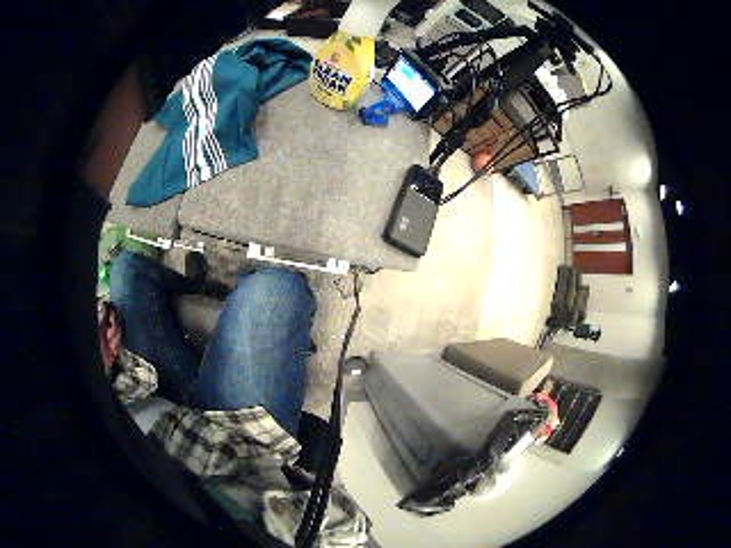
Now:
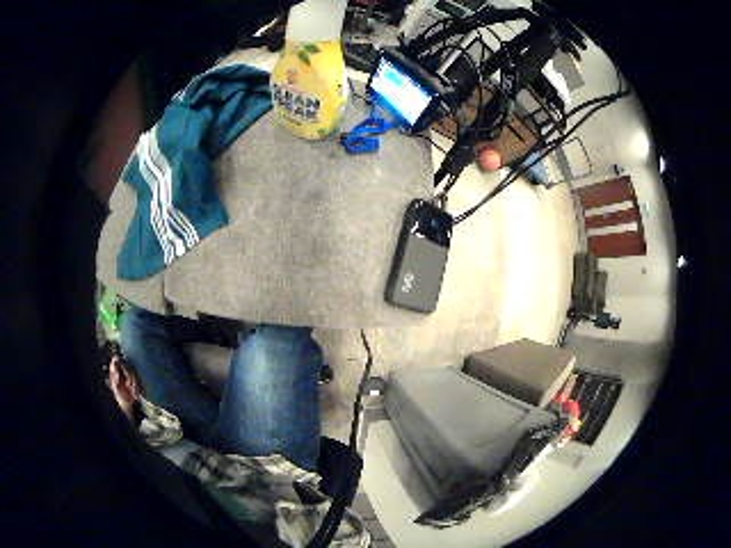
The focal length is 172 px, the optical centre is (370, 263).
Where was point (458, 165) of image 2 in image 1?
[451, 145]
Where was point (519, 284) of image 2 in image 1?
[502, 283]
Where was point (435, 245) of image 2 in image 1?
[428, 200]
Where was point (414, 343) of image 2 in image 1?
[397, 326]
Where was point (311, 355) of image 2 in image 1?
[308, 299]
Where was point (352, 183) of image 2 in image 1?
[365, 146]
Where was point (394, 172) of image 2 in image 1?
[398, 144]
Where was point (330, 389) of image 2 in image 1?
[313, 364]
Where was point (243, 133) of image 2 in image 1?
[280, 93]
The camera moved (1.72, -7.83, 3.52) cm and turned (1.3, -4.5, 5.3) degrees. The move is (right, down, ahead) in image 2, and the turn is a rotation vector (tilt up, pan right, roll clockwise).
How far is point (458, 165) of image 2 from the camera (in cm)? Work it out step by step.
Same point in image 1: (451, 145)
Lens distortion: too large to triangulate
Depth by eye: about 22.9 cm
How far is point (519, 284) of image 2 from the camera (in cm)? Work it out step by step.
Same point in image 1: (502, 283)
Lens distortion: too large to triangulate
Depth by eye: about 111.4 cm
